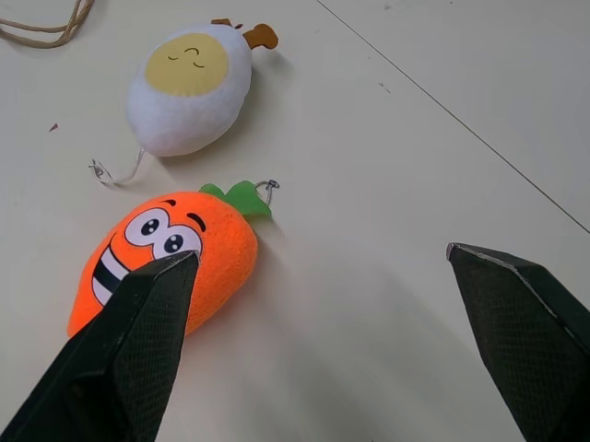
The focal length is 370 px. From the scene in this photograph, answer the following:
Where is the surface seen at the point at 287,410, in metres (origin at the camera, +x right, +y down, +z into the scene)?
(-0.001, 0.089, 0.171)

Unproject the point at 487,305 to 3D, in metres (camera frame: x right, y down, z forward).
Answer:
(0.046, 0.019, 0.084)

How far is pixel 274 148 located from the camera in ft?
0.791

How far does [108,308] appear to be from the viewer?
67 millimetres

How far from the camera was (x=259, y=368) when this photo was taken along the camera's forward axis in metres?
0.179

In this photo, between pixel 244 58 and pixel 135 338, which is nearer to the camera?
pixel 135 338

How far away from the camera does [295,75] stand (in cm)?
27.1

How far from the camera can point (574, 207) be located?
22.0 cm

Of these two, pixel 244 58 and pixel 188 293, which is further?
pixel 244 58

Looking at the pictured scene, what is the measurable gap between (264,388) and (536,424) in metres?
0.130

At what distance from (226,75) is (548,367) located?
205mm

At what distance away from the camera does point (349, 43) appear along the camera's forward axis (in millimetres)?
287

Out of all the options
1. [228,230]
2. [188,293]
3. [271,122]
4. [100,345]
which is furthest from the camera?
[271,122]

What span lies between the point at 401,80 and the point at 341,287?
0.169 metres

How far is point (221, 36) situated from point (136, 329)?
0.687 feet

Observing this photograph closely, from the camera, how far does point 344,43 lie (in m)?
0.287

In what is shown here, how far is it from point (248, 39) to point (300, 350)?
0.203 metres

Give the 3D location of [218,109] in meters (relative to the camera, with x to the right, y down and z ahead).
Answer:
(-0.042, -0.066, 0.211)

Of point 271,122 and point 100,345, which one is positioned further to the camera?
point 271,122

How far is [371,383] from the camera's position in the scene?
17.2 cm

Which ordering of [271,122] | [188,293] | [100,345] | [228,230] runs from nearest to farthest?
[100,345], [188,293], [228,230], [271,122]

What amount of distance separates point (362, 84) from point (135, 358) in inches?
10.06

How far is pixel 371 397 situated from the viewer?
0.170 m
